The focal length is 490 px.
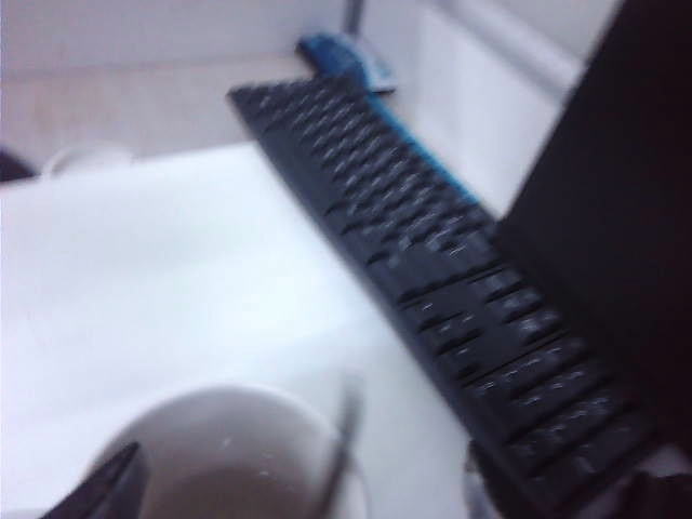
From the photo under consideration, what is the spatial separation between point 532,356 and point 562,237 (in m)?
0.10

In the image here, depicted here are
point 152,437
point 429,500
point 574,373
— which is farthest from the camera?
point 574,373

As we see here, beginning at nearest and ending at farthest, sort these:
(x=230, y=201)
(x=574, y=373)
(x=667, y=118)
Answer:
(x=667, y=118), (x=574, y=373), (x=230, y=201)

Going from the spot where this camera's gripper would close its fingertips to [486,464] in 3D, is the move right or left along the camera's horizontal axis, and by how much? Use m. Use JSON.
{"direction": "right", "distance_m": 0.034}

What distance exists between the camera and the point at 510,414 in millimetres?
281

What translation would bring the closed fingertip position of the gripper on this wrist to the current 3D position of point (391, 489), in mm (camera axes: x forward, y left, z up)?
(175, -31, -89)

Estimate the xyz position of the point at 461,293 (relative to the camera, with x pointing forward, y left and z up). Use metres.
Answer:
(0.340, -0.075, -0.025)

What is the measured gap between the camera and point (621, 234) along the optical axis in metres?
0.22

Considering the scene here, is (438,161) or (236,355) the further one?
(438,161)

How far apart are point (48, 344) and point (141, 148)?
277mm

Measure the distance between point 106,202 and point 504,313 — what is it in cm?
30.4

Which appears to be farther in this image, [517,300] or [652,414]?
[517,300]

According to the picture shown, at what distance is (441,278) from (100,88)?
0.47 metres

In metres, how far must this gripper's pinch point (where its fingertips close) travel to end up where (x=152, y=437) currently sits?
0.09

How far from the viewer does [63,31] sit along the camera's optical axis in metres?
0.55

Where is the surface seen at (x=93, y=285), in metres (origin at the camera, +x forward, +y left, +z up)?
(0.326, 0.170, -0.019)

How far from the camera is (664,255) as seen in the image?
20.3cm

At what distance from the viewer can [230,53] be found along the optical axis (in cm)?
65.6

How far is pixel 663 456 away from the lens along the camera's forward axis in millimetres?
288

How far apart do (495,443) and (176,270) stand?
234 millimetres

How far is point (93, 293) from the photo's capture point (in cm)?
32.2

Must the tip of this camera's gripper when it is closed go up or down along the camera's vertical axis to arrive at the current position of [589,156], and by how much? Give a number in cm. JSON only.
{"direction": "up", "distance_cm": 8.3}

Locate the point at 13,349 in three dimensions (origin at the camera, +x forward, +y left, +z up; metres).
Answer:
(0.288, 0.198, -0.054)

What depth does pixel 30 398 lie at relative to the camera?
0.27 metres

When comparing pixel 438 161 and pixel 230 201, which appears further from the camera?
pixel 438 161

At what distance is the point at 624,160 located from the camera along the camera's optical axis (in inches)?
8.18

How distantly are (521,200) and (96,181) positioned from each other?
32.0 centimetres
